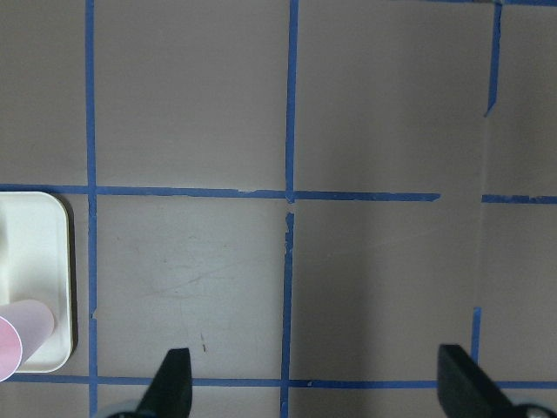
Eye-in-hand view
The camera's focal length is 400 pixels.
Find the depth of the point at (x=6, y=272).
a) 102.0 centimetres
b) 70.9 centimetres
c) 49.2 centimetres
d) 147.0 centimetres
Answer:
c)
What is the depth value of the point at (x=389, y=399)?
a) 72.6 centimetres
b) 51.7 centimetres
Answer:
b)
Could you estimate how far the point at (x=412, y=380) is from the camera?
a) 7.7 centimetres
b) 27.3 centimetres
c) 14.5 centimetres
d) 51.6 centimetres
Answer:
d)
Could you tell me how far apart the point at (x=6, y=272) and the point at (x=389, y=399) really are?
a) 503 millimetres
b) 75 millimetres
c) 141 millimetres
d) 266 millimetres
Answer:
a)
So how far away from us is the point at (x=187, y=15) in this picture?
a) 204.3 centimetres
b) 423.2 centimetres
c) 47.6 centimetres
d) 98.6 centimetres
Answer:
c)
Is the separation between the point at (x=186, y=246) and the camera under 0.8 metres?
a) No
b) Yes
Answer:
b)
